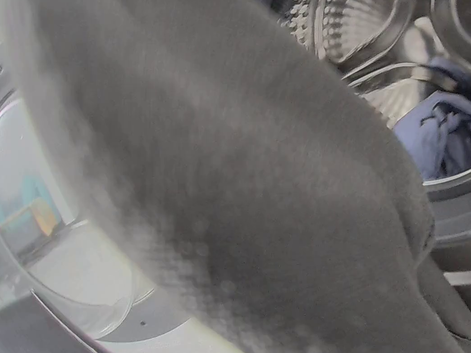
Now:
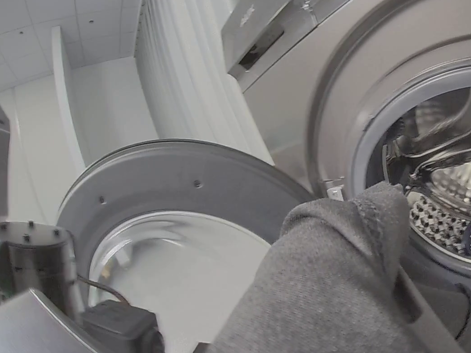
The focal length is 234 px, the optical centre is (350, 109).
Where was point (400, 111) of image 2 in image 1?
out of view
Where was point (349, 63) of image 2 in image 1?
out of view
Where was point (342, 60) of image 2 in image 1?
out of view
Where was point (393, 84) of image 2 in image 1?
out of view
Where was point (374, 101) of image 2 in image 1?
out of view
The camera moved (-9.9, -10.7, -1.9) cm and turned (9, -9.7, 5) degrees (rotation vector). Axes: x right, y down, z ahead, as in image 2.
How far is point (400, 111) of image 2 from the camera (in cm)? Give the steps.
Match in image 1: out of view, so can't triangulate
Depth ≈ 21.8 cm
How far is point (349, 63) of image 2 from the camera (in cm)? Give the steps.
Match in image 1: out of view, so can't triangulate
Depth ≈ 24.1 cm
